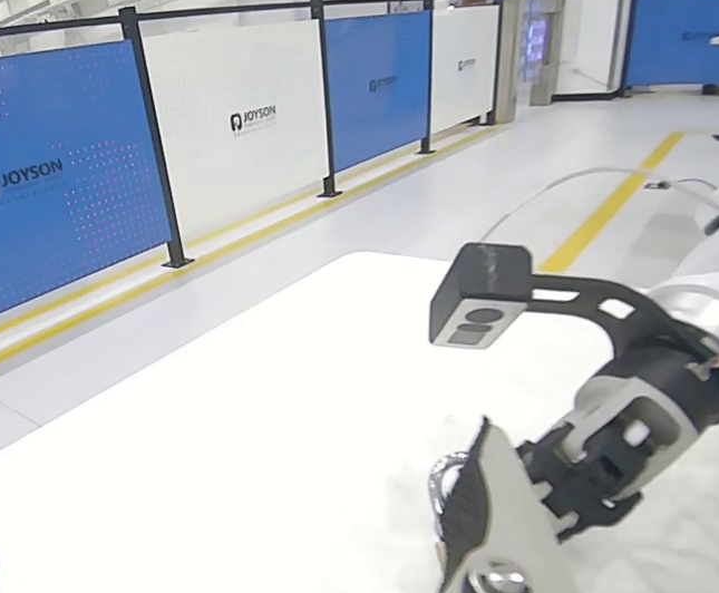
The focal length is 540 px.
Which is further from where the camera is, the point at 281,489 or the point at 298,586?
the point at 281,489

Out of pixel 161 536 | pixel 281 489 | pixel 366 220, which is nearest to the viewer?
pixel 161 536

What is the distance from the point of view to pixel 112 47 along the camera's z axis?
2.304 meters

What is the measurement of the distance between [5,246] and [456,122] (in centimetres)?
394.8

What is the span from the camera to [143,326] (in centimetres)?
203.9

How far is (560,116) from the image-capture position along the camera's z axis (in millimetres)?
5582

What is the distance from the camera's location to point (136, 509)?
364mm

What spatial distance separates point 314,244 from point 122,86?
116.3cm

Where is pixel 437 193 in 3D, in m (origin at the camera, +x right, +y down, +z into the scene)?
(0.446, -0.603, 3.582)

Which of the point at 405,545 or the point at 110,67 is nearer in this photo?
the point at 405,545

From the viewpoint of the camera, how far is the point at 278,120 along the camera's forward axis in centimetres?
328.5

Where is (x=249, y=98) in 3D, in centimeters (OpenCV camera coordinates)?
(-59.7, -106.5, 304.9)

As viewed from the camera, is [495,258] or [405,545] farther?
[405,545]

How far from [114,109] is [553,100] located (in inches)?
197.14

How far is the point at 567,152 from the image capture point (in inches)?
169.76

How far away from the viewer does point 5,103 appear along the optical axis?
1913 millimetres

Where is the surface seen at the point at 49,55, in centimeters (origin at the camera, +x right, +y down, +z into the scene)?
(-120.3, -97.6, 205.8)

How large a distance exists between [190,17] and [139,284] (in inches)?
50.22

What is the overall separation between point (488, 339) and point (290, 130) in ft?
10.723

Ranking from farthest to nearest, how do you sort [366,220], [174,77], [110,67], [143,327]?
[366,220], [174,77], [110,67], [143,327]

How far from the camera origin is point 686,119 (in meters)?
5.181

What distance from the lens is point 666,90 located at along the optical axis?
20.971 feet

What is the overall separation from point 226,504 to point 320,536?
0.253 feet
